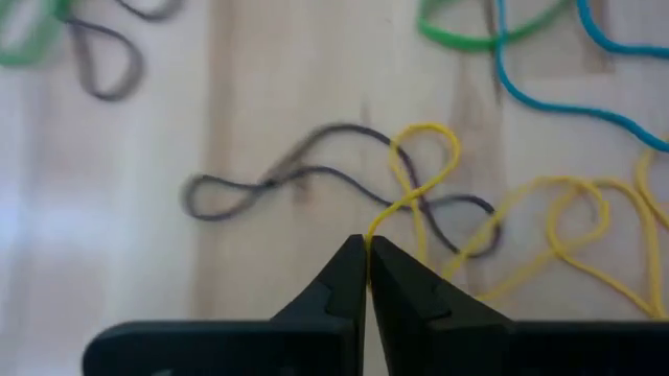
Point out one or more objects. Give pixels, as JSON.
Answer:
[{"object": "yellow rubber band", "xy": [424, 179]}]

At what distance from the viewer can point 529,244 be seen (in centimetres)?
12.9

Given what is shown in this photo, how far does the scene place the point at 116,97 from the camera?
17.3 centimetres

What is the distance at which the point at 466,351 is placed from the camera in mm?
44

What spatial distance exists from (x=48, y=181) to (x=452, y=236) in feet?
0.652

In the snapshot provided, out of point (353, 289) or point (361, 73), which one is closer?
point (353, 289)

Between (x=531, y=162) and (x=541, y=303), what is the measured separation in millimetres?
54

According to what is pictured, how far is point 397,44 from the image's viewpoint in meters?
0.151

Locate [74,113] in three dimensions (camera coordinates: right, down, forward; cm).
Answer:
(-13.8, -4.1, 17.6)

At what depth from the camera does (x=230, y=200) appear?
0.502 ft

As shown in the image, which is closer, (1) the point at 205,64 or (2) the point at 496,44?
(2) the point at 496,44

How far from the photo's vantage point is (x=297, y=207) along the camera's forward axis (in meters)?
0.147

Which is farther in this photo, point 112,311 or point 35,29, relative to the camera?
point 35,29

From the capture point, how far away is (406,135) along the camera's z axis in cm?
14.4

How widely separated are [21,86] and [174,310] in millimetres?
155

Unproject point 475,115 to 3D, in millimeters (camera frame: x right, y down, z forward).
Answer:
(57, -32, 141)

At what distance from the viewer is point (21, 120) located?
0.593 feet

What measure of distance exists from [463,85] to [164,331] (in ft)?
0.470
